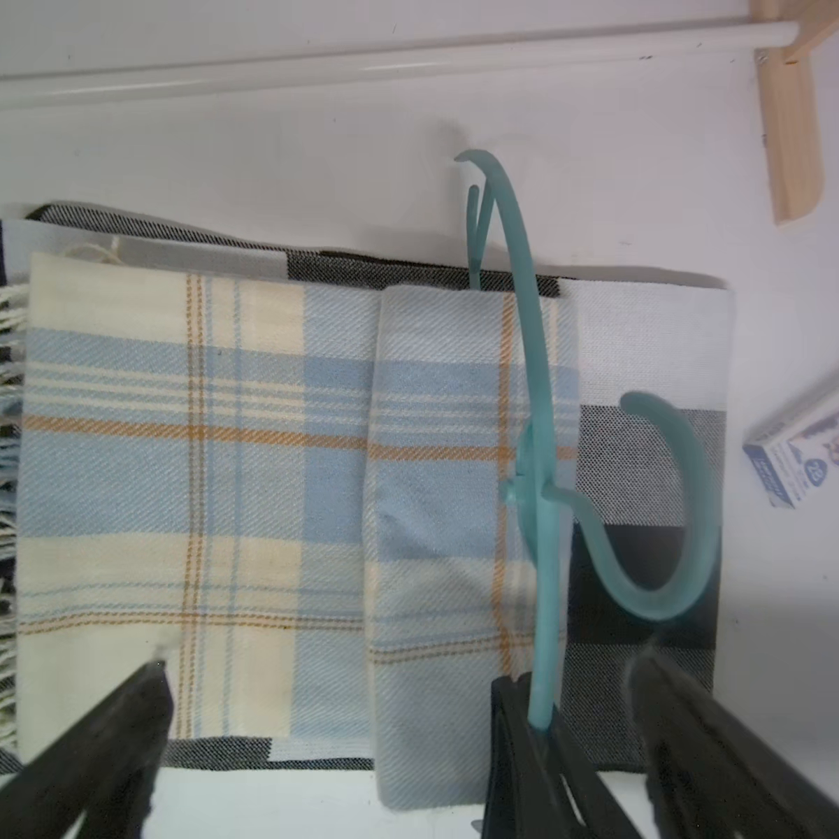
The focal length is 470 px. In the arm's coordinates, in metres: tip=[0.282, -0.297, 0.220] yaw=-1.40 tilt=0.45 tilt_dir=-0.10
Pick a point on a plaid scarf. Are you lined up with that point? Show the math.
Plaid scarf: at (192, 471)
Going straight down, the gripper lands at: (367, 499)
Error right in the image ≈ -0.097 m
Error up in the image ≈ 0.015 m
Image right, in the arm's axes = (cos(yaw), sin(yaw)) = (cos(-1.40), sin(-1.40)) = (0.170, -0.985)
Image up, in the arm's axes = (-sin(yaw), cos(yaw)) = (0.985, 0.170)
Move = error right * image right + error up * image up = -0.097 * (0.170, -0.985) + 0.015 * (0.985, 0.170) = (-0.002, 0.098) m
New position = tip + move = (0.282, -0.297) + (-0.002, 0.098) = (0.280, -0.199) m
Distance to move = sqrt((-0.002)^2 + 0.098^2) = 0.098 m
Lined up (within 0.02 m)? 0.098 >= 0.02, so no
